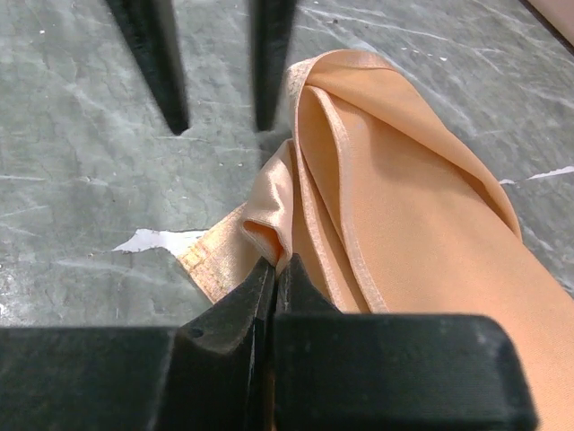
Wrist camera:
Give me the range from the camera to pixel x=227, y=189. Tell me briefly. Around 0.177 meters.
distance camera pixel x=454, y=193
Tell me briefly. It's 0.191 meters away.
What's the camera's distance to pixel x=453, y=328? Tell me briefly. 0.033 meters.
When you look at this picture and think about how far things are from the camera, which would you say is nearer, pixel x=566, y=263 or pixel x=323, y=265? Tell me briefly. Pretty sure it's pixel x=323, y=265.
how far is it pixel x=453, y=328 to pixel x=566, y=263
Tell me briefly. ~0.217 meters
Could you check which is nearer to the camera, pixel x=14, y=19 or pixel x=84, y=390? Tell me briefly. Pixel x=84, y=390 is in front.
